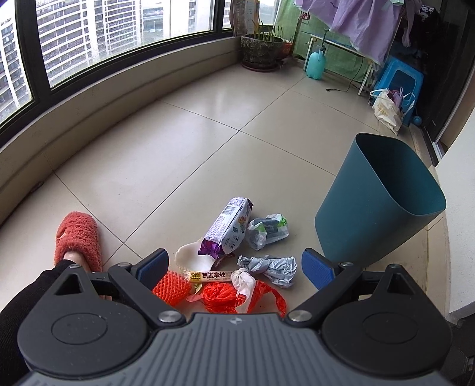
Query: Tell me the coordinates of the purple-white package in the camera's frame of reference, where the axes are x right, y up, z backward, in millimeters.
Result: (-21, -79, -464)
